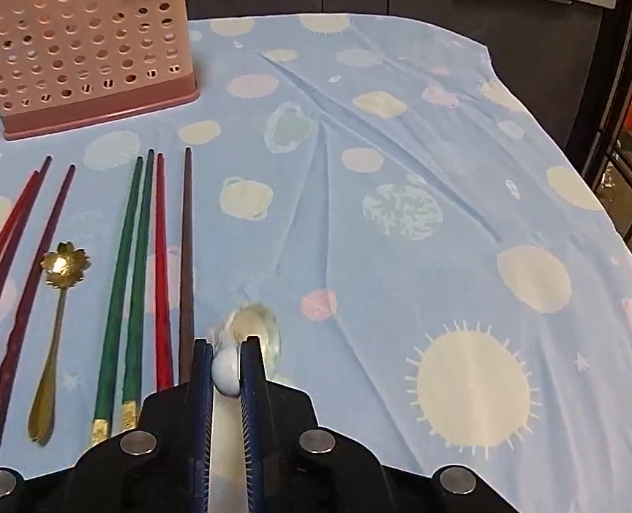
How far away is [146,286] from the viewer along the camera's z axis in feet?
0.754

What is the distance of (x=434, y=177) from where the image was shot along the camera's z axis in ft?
0.999

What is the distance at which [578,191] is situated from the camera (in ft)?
1.014

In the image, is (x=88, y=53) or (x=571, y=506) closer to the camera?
(x=571, y=506)

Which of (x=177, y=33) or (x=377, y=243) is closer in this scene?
(x=377, y=243)

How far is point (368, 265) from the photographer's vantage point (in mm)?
248

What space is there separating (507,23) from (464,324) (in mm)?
780

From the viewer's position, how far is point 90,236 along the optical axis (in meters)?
0.251

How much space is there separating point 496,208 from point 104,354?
251 millimetres

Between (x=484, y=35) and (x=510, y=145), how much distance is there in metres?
0.574

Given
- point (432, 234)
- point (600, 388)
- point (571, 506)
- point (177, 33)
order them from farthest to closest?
point (177, 33)
point (432, 234)
point (600, 388)
point (571, 506)

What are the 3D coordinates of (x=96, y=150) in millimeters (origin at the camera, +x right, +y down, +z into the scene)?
(-167, -82, 313)

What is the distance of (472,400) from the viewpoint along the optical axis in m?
0.196

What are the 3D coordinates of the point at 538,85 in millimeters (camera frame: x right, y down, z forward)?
(506, -362, 863)

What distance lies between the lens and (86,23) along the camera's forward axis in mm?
281

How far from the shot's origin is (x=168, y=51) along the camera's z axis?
332 millimetres

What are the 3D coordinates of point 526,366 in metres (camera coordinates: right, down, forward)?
(0.109, 0.055, 0.209)

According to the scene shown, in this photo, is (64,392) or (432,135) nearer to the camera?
(64,392)

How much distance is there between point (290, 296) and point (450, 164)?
6.45 inches

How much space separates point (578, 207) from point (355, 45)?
0.953ft

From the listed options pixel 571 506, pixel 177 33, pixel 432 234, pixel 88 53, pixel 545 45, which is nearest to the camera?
pixel 571 506

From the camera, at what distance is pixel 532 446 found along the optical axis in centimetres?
18.0

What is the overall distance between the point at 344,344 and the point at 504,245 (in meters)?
0.124
